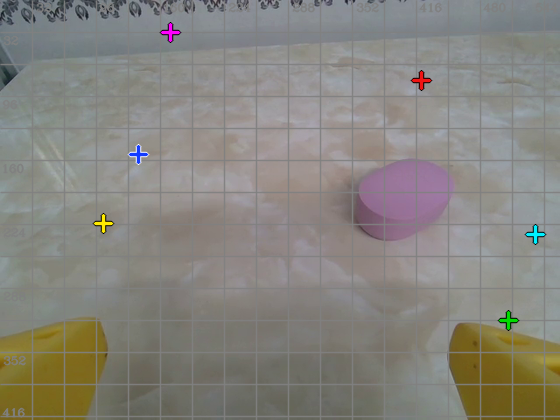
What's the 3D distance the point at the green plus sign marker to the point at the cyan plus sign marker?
66 millimeters
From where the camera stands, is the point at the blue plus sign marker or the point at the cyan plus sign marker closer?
The point at the cyan plus sign marker
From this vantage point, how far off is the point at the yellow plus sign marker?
223 millimeters
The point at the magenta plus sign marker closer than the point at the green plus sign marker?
No
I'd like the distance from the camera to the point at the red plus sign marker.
329 millimeters
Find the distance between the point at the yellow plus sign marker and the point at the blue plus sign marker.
72 millimeters
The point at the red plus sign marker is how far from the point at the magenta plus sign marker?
285 millimeters
